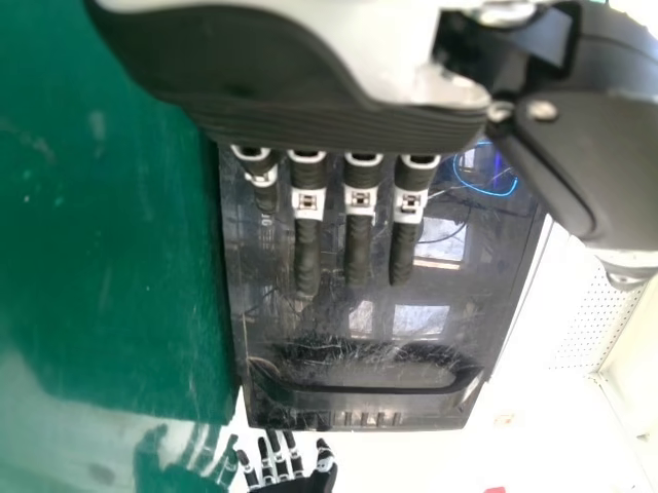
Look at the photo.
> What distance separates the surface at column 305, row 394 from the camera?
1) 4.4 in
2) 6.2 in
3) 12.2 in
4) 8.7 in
3
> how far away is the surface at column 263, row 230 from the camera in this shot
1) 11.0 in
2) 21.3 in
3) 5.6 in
1
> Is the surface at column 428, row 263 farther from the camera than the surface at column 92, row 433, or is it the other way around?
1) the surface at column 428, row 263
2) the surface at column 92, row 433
1
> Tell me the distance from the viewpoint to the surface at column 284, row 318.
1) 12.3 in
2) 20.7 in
1
